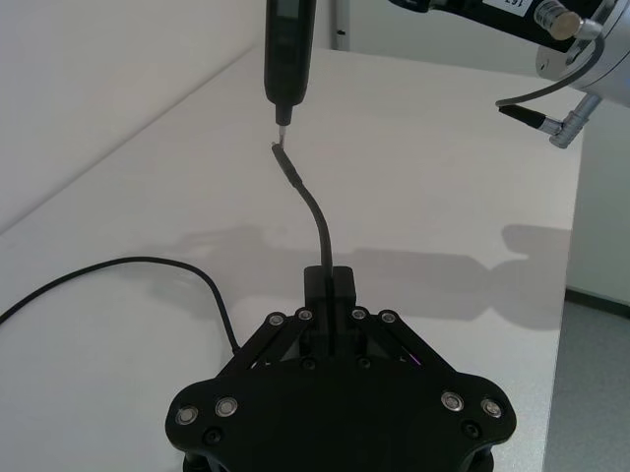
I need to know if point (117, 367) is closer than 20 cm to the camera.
Nope.
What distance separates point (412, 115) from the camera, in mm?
Around 515 mm.
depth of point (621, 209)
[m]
Around 0.955 m.
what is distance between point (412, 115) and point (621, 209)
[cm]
Around 77.8 cm.
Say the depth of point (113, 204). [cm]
Around 40.6 cm.
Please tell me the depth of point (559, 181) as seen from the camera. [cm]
Around 40.7 cm.
